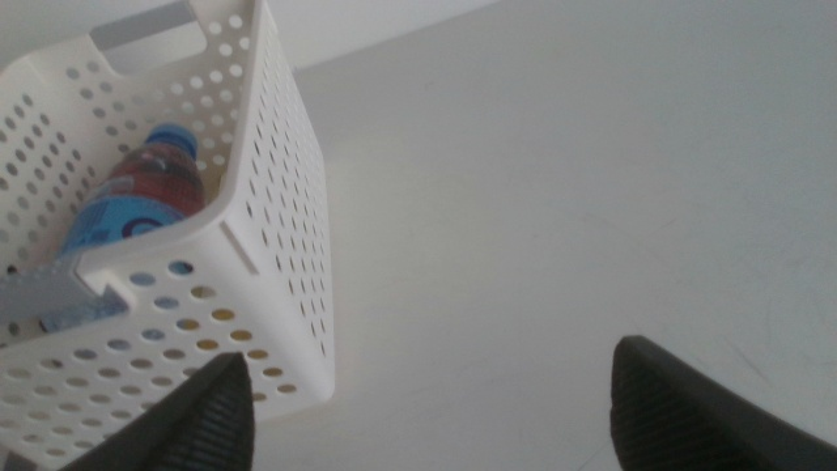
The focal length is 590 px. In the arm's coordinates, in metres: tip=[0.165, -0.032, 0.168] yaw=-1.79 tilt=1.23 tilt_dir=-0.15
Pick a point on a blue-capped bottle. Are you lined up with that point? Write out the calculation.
Blue-capped bottle: at (137, 208)
Spot straight below the gripper: below the picture
Gap right in the picture ≈ -0.167 m
Gap up in the picture ≈ 0.178 m
Picture right, in the arm's axes = (cos(yaw), sin(yaw)) = (cos(-1.79), sin(-1.79)) = (-0.217, -0.976)
Picture up, in the arm's axes = (-sin(yaw), cos(yaw)) = (0.976, -0.217)
Move = gap right · picture right + gap up · picture up = -0.167 · (-0.217, -0.976) + 0.178 · (0.976, -0.217) = (0.210, 0.124) m
Goal = tip + move = (0.165, -0.032) + (0.210, 0.124) = (0.375, 0.092) m
Distance to move = √(0.210² + 0.124²) = 0.244 m
Lined up (within 0.02 m)? 0.244 ≥ 0.02, so no
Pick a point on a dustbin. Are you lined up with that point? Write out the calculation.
Dustbin: at (283, 249)
Spot straight below the gripper: below the picture
Gap right in the picture ≈ -0.082 m
Gap up in the picture ≈ 0.134 m
Picture right, in the arm's axes = (cos(yaw), sin(yaw)) = (cos(-1.79), sin(-1.79)) = (-0.217, -0.976)
Picture up, in the arm's axes = (-sin(yaw), cos(yaw)) = (0.976, -0.217)
Move = gap right · picture right + gap up · picture up = -0.082 · (-0.217, -0.976) + 0.134 · (0.976, -0.217) = (0.149, 0.051) m
Goal = tip + move = (0.165, -0.032) + (0.149, 0.051) = (0.314, 0.019) m
Distance to move = √(0.149² + 0.051²) = 0.157 m
Lined up (within 0.02 m)? 0.157 ≥ 0.02, so no
